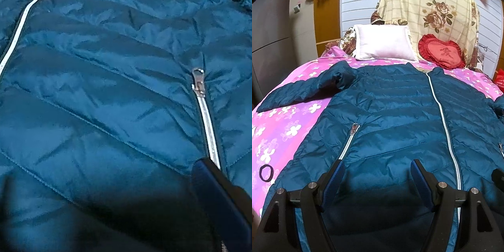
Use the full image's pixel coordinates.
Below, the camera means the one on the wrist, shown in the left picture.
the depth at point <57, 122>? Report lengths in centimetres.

Close to 15.7 centimetres.

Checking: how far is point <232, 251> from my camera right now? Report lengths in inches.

Roughly 3.0 inches from the viewpoint.

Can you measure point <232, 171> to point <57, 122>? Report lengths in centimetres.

It's about 12.0 centimetres.

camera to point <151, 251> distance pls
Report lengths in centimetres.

Depth: 12.3 centimetres.

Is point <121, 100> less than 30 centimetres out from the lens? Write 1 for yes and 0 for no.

1

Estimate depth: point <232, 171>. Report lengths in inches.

6.0 inches, roughly.

